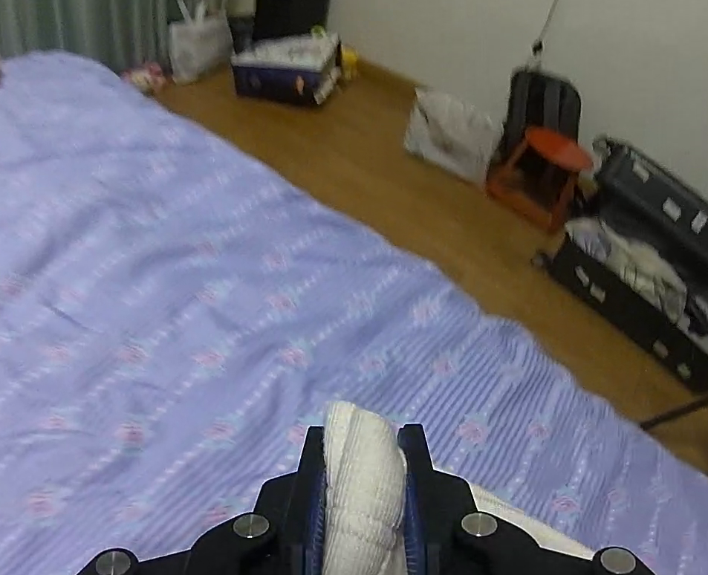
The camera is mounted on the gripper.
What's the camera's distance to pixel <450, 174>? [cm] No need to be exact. 159
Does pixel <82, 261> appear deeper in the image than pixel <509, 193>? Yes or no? No.
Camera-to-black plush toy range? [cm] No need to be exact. Not in the image.
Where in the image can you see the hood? Not in view.
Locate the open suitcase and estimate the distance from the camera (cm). <668, 278>, 106 cm
